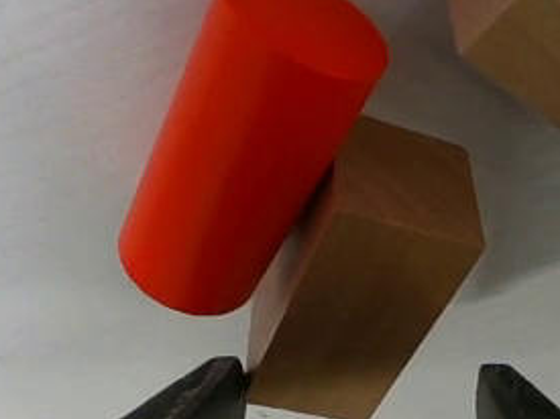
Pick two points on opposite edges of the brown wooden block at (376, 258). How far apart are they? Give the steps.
Real span ≈ 5.5 cm
Edges: (287, 409), (447, 142)
Apparent span = √((447 - 287)² + (409 - 142)²) = 311 px
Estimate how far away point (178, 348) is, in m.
0.168
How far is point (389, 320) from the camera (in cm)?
12.9
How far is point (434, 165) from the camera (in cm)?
12.6
